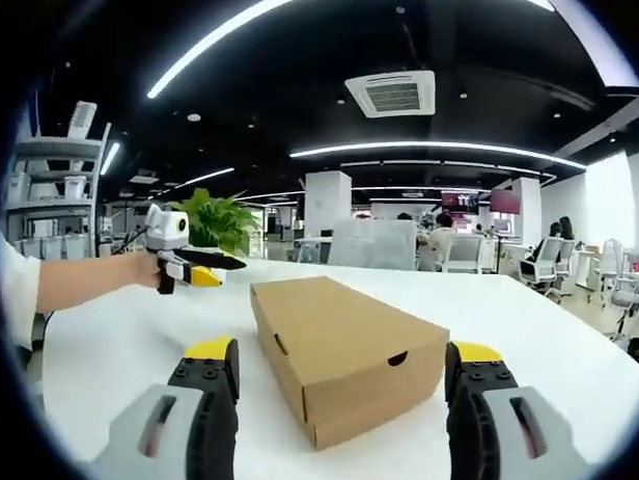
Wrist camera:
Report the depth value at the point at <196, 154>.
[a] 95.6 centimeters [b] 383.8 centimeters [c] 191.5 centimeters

[b]

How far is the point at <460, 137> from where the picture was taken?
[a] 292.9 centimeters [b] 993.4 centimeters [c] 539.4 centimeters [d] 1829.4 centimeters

[a]

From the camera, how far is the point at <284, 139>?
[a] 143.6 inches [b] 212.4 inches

[a]

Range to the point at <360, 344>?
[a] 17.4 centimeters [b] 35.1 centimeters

[a]

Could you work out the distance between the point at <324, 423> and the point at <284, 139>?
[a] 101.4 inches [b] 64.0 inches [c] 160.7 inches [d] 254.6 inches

[c]

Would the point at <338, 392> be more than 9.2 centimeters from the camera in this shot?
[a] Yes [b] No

[a]

